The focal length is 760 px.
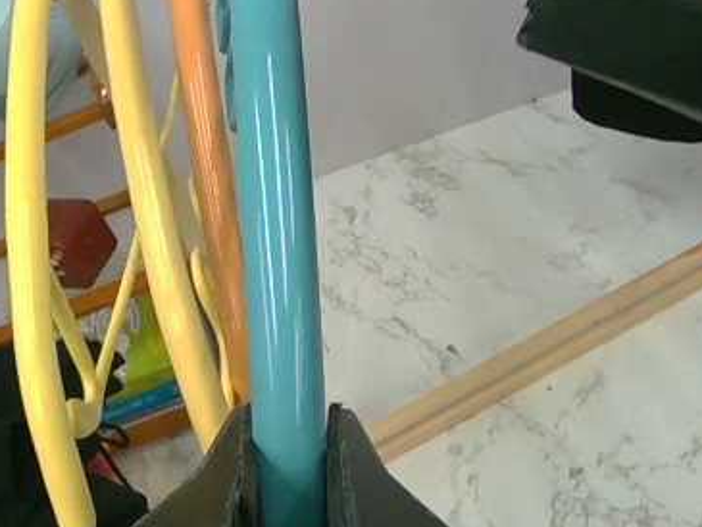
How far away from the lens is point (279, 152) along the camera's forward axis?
0.381 feet

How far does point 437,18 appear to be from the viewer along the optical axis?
0.849 m

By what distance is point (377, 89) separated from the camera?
88.5 centimetres

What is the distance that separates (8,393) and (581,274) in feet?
1.710

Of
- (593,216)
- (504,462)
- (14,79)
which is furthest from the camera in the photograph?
(593,216)

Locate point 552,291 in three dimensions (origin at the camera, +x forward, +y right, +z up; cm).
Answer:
(72.6, 19.0, -2.8)

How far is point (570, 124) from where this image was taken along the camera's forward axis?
895 millimetres

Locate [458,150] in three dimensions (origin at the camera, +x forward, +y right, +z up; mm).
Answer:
(908, 125, 130)

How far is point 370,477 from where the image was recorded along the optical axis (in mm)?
102

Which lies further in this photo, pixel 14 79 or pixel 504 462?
pixel 504 462

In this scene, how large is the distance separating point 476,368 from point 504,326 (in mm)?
72

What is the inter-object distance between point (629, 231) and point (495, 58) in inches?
10.63

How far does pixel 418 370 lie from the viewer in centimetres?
69.5

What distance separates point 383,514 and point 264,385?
0.031 metres

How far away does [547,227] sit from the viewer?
0.787 meters

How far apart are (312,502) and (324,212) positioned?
0.784 metres

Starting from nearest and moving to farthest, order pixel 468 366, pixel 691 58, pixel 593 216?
pixel 691 58 → pixel 468 366 → pixel 593 216

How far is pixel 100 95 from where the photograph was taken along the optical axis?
568mm

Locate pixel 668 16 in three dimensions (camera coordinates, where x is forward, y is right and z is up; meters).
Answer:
(0.149, 0.060, 0.046)

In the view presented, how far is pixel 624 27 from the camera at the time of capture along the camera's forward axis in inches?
6.04

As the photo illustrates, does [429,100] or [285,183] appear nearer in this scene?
[285,183]

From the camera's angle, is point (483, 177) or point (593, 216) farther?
point (483, 177)

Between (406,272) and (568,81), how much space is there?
34.1cm
